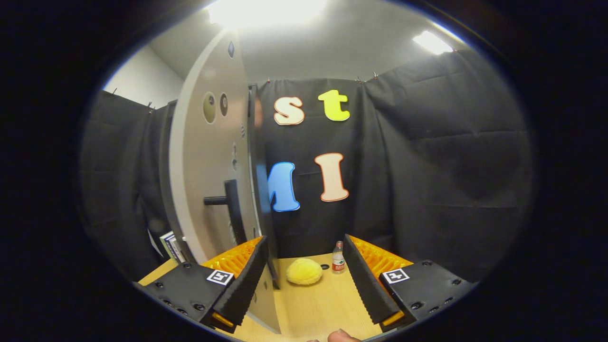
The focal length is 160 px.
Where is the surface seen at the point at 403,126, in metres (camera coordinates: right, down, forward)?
(0.500, -0.303, 0.662)

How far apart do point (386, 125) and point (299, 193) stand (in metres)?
0.694

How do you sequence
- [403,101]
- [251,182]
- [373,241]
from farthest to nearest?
[373,241], [403,101], [251,182]

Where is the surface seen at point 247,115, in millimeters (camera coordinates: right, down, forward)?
(-197, -231, 446)

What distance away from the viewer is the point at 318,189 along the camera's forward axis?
35.74 inches

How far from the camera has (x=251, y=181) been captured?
0.462m

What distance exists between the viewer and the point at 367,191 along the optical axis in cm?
87.4

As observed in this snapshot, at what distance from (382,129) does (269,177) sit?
2.453 ft

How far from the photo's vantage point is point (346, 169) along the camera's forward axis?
2.973 feet

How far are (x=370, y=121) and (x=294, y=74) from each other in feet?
2.372

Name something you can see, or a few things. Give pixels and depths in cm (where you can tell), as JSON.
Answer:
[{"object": "dark bar handle", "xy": [231, 209]}, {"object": "red label", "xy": [338, 259], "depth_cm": 62.0}, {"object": "fluffy yellow shoe", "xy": [304, 271], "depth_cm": 58.3}, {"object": "wooden tabletop", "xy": [313, 308]}]

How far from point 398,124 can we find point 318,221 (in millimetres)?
788

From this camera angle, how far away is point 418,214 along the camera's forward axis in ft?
1.961

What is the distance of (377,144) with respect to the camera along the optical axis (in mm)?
847

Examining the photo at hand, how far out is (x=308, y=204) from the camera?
90.7 cm

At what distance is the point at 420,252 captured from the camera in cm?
53.3

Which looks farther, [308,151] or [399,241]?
[308,151]

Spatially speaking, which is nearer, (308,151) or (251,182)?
(251,182)
